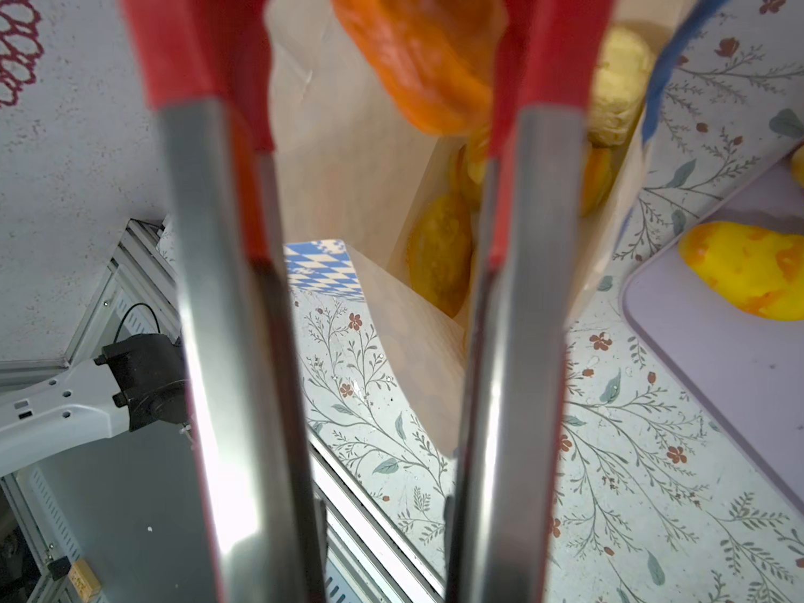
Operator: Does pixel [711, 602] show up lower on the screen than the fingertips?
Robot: yes
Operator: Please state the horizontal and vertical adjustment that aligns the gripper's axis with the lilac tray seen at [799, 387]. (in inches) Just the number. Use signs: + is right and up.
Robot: [12.7, -3.4]
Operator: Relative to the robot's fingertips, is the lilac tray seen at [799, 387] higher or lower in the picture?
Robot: higher
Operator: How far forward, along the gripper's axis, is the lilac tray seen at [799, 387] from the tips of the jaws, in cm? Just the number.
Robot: 16.0
